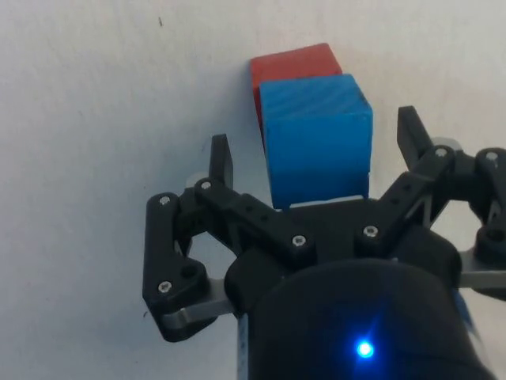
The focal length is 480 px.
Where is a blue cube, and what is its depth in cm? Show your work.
Position in the image: (317, 138)
Opposite edges: (264, 145), (371, 135)
Size in pixels = √((371 − 264)² + (145 − 135)²) = 107 px
Actual size ≈ 4.9 cm
Depth = focal length × actual size ÷ size in pixels = 480 × 4.9 ÷ 107 = 22.0 cm
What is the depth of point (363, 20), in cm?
28.8
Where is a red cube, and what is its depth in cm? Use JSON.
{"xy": [293, 60], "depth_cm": 27.9}
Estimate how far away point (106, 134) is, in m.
0.321
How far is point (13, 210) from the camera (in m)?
0.353
